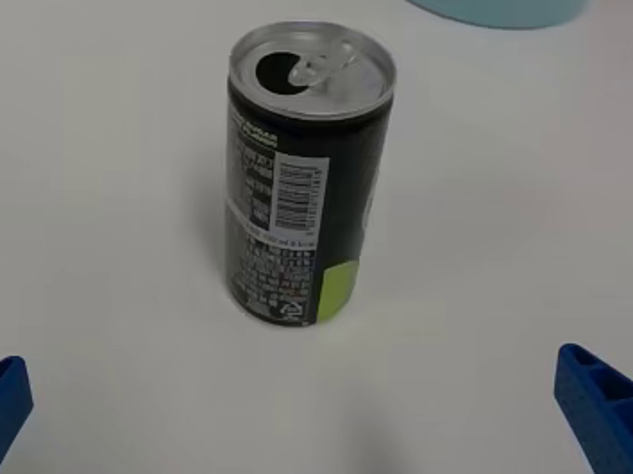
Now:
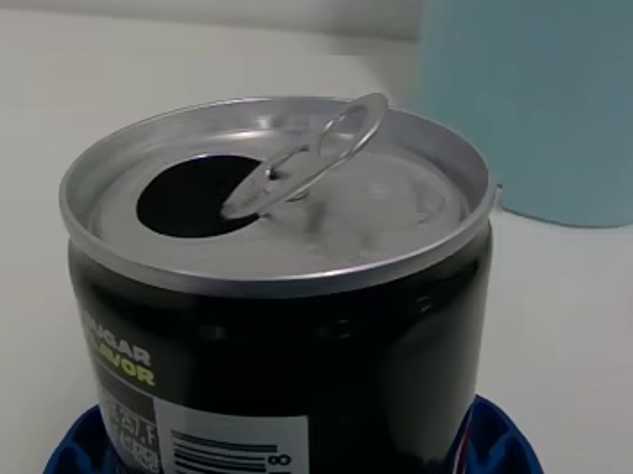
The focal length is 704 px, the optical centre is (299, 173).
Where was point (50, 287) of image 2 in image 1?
[139, 88]
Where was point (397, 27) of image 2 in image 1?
out of view
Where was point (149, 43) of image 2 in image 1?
out of view
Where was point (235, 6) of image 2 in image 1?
out of view
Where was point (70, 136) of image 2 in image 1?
out of view
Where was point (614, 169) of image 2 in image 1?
out of view
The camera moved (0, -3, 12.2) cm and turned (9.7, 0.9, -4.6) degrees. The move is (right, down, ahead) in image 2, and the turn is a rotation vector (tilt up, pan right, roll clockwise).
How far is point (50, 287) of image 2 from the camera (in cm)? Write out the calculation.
In image 1: (139, 88)
Lens distortion: small
Corrected for the turn = (139, 88) rotated by (-9.7, -0.9, 4.6) degrees = (131, 194)
Parallax in y = 194 - 287 = -93 px
Pixels from centre = 194 - 173 = 21 px
Depth = (focal length * move down - pixels from centre * move ahead) / parallax = (704 * (-3) - 21 * 12.2) / (-93) = (-2112 - 256.2) / (-93) = -2368.2 / (-93) = 25.5 cm
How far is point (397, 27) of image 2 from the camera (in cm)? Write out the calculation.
In image 1: out of view, so can't triangulate
Depth by eye: about 50.1 cm
